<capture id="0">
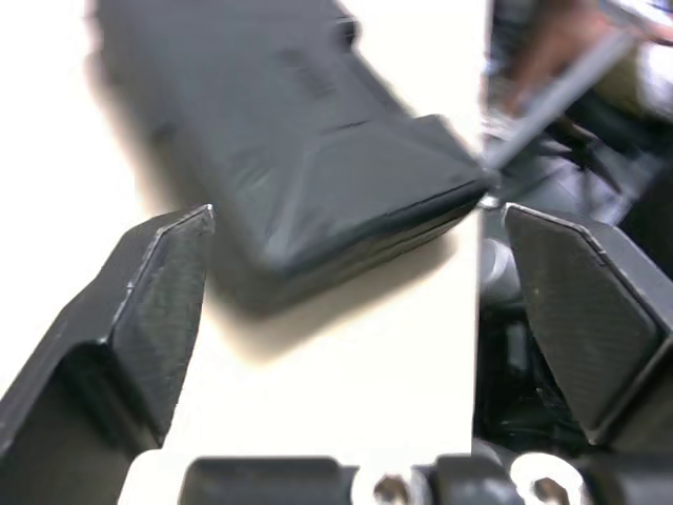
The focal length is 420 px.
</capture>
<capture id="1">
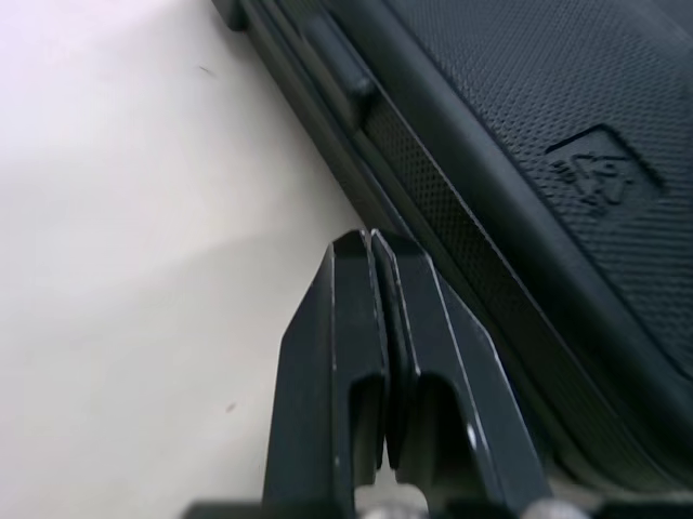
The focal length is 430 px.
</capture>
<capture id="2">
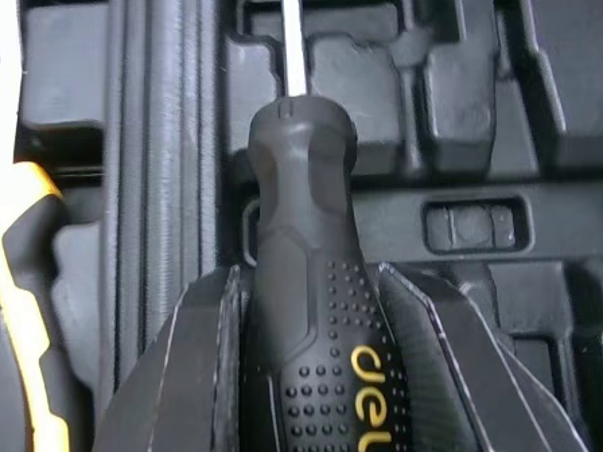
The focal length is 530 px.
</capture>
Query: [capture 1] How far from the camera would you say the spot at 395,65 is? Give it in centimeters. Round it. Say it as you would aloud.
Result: Nine centimetres.
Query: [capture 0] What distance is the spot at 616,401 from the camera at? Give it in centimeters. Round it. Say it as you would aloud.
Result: Six centimetres.
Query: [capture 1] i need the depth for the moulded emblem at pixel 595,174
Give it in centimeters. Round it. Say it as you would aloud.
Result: Eight centimetres.
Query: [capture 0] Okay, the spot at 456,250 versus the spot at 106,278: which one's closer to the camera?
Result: The spot at 106,278.
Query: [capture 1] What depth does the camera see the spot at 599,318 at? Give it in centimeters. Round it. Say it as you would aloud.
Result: Seven centimetres.
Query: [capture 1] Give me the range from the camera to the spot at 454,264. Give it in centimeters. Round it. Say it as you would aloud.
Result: Nine centimetres.
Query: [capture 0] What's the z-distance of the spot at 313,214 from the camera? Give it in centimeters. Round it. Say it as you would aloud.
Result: Nineteen centimetres.
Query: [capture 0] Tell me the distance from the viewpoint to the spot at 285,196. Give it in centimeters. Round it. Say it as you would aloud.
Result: Eighteen centimetres.
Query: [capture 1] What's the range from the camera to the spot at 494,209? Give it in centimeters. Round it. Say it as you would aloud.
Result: Eight centimetres.
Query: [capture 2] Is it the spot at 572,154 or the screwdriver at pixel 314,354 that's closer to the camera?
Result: The screwdriver at pixel 314,354.
